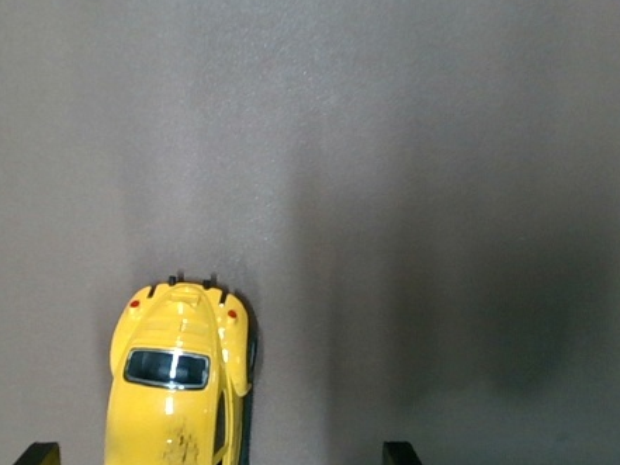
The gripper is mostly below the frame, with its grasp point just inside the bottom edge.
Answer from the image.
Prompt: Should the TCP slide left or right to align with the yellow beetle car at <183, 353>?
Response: I'd say left.

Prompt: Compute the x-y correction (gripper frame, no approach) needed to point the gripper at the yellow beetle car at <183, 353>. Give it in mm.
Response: It's 13 millimetres left and 29 millimetres up.

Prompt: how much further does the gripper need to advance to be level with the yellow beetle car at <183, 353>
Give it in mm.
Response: Approximately 7 millimetres.

